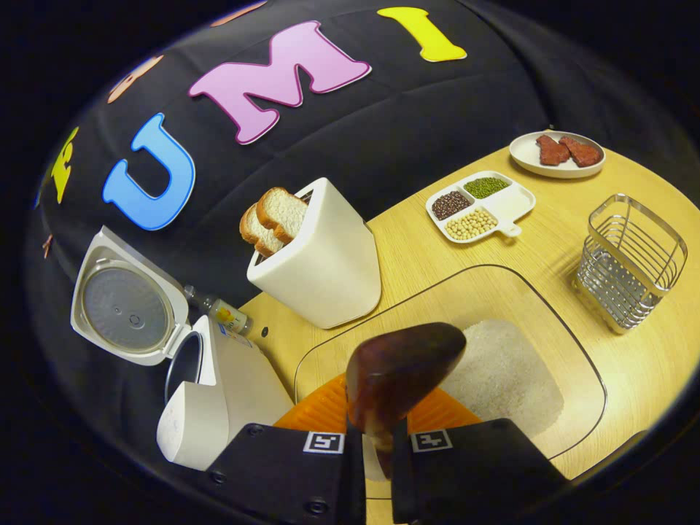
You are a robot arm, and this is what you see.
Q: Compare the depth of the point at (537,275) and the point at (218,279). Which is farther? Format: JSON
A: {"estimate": "point at (218,279)"}
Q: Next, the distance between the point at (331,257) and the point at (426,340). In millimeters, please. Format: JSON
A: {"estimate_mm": 205}
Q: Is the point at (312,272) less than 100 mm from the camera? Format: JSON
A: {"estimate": false}
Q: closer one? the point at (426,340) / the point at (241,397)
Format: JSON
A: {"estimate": "point at (426,340)"}
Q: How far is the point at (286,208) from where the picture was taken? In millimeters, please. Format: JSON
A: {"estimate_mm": 283}
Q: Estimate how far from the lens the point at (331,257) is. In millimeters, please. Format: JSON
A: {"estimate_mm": 259}
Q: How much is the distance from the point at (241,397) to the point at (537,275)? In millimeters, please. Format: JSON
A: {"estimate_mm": 362}
